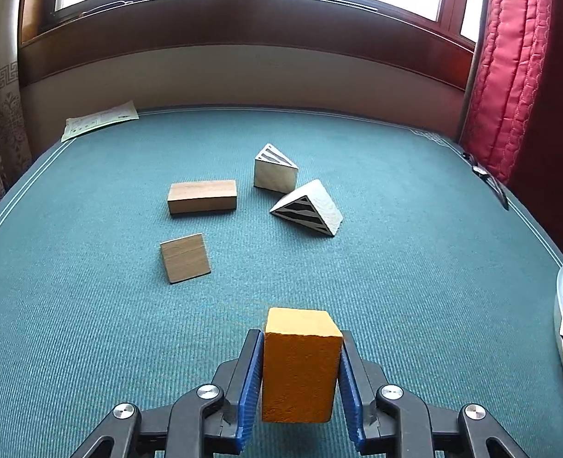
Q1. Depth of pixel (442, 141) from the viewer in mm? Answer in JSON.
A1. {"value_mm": 505}

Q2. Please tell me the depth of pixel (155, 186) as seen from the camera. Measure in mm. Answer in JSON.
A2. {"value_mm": 264}

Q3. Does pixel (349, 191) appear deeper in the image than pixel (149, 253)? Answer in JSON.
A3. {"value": true}

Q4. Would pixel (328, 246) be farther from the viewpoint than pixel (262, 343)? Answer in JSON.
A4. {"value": true}

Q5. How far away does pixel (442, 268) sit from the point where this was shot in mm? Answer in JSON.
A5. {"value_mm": 213}

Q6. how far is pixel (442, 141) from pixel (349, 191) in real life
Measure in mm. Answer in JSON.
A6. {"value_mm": 371}

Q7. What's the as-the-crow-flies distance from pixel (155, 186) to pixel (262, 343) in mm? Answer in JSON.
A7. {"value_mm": 215}

